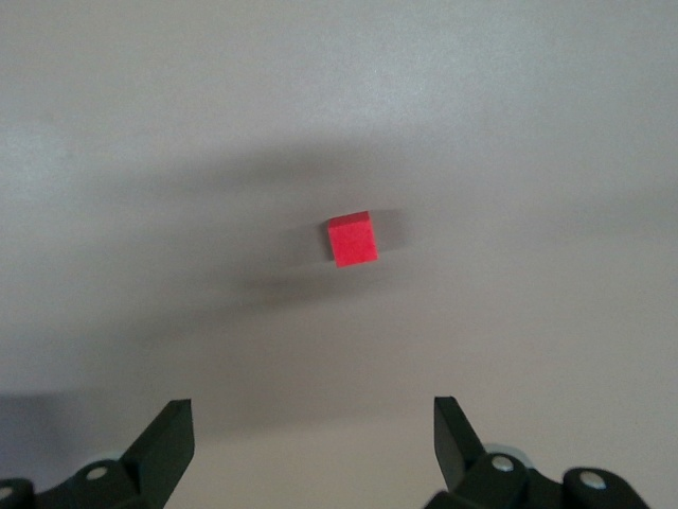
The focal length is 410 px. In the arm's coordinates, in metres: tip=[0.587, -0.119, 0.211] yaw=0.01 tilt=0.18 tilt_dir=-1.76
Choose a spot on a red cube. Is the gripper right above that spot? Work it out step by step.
Red cube: pixel (352, 238)
Spot straight below the gripper: (333, 263)
Offset right in the image ≈ 0.015 m
Offset up in the image ≈ 0.022 m
Image right, in the arm's axes = (cos(yaw), sin(yaw)) = (cos(0.01), sin(0.01)) = (1.000, 0.010)
Image up, in the arm's axes = (-sin(yaw), cos(yaw)) = (-0.010, 1.000)
Move = offset right × image right + offset up × image up = 0.015 × (1.000, 0.010) + 0.022 × (-0.010, 1.000) = (0.015, 0.022) m
New position = tip + move = (0.587, -0.119) + (0.015, 0.022) = (0.602, -0.097) m
Length of the move = √(0.015² + 0.022²) = 0.027 m
Lined up (within 0.02 m)? 0.027 ≥ 0.02, so no
